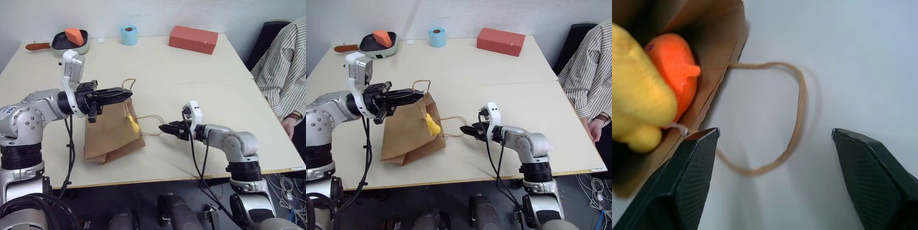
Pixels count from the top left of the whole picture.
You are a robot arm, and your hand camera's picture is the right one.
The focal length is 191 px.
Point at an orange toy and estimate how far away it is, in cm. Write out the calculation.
Location: (676, 72)
Endpoints: (663, 35), (690, 104)
Apparent size = √((690 - 663)² + (104 - 35)²) = 74 px
Real size ≈ 6.7 cm
Distance from the camera = focal length × real size / apparent size = 191 × 6.7 / 74 = 17.3 cm
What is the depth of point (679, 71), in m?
0.158
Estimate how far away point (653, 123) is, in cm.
14.4
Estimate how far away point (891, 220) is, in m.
0.059
